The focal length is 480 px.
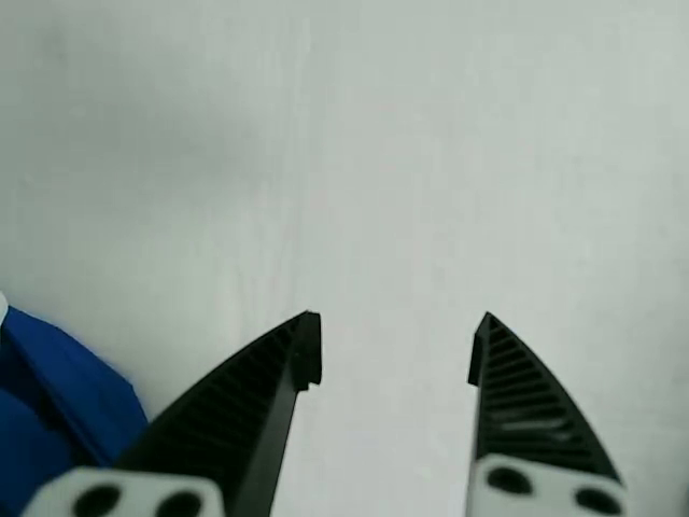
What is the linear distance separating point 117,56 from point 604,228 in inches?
9.22

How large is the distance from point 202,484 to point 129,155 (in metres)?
0.187

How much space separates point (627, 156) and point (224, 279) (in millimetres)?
192

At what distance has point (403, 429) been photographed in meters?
0.232

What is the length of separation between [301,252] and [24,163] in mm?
135

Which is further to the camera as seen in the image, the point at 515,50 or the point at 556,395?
the point at 515,50

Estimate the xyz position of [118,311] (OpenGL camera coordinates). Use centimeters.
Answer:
(-10.6, -2.6, -23.0)

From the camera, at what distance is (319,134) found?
0.728 feet

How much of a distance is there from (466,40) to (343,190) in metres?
0.085

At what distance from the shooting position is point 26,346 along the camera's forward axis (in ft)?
0.699

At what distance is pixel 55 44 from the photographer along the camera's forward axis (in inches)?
8.69

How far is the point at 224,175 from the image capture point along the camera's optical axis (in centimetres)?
22.4

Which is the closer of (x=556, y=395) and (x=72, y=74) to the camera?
(x=556, y=395)

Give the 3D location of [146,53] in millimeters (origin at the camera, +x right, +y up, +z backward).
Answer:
(-89, 92, -220)

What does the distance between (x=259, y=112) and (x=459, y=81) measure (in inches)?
3.58

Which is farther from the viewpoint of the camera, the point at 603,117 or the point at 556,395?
the point at 603,117

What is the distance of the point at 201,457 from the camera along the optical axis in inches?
3.30

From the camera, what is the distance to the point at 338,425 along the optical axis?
233 mm

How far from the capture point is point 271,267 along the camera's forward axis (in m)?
0.227

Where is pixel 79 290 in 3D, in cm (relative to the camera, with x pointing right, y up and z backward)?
(-12.5, -1.5, -23.0)

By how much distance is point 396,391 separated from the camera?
9.10 inches
